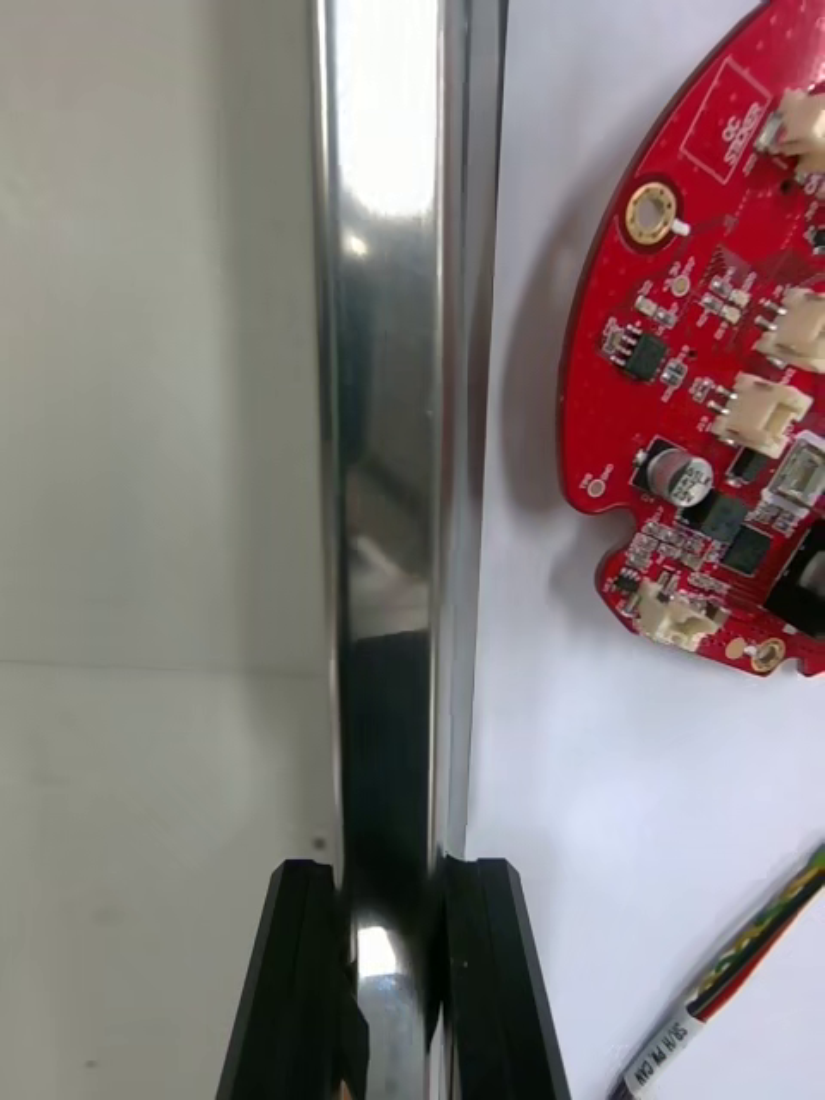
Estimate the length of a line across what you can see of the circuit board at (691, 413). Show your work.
Physical size ≈ 8.8 cm
Opposite edges: (691, 76), (691, 652)
Size in pixels = 652 − 76 = 576 px
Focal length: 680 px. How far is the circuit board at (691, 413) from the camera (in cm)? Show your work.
Distance = focal length × physical size ÷ size in pixels = 680 × 8.8 ÷ 576 = 10.4 cm
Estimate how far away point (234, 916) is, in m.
0.146
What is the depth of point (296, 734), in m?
0.132
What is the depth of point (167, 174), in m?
0.099
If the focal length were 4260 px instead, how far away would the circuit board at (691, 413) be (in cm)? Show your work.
Distance = focal length × physical size ÷ size in pixels = 4260 × 8.8 ÷ 576 = 65.1 cm
